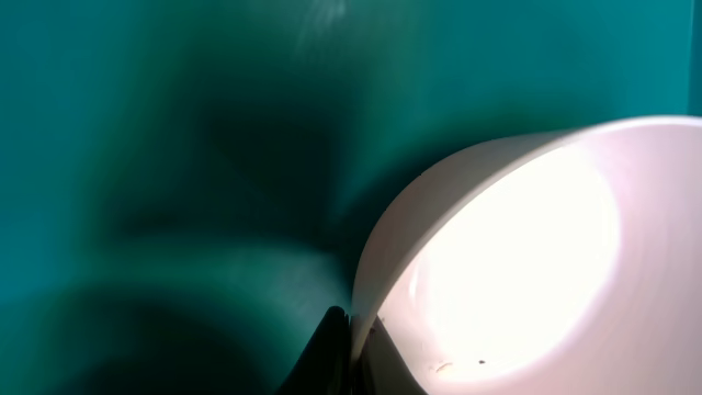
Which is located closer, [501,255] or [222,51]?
[222,51]

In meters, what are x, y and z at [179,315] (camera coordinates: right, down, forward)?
(-0.056, 0.038, 0.114)

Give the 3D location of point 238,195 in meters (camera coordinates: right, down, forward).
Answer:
(-0.033, -0.001, 0.105)

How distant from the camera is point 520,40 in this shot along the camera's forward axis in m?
0.10

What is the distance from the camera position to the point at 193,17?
89 millimetres

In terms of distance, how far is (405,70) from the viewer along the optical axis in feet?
0.33

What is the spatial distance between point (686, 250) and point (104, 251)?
0.18 m

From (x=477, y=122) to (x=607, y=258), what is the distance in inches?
2.78

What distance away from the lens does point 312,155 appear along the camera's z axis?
0.343ft

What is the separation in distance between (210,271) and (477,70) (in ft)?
0.33

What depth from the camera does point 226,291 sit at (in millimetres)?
114

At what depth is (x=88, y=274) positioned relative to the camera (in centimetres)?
10.6

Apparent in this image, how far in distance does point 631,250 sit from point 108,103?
168 millimetres

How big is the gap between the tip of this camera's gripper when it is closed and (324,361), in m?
0.03

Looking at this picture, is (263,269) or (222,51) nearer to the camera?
(222,51)

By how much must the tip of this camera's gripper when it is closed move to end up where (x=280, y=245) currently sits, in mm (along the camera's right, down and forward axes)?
(-22, -19, 17)

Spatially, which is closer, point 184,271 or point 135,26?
point 135,26

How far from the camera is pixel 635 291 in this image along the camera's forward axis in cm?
12.2

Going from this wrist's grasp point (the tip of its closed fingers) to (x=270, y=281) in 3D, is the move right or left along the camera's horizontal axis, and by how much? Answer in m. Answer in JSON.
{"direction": "left", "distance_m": 0.025}

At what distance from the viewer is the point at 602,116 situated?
11.5cm

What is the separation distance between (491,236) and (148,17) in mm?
116

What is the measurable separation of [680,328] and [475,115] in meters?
0.10

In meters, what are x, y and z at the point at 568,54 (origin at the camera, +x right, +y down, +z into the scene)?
(0.066, -0.044, 0.107)

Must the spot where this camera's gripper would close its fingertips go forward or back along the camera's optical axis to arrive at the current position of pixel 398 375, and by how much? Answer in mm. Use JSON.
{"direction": "back", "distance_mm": 35}

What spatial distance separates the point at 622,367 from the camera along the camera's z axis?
0.401ft
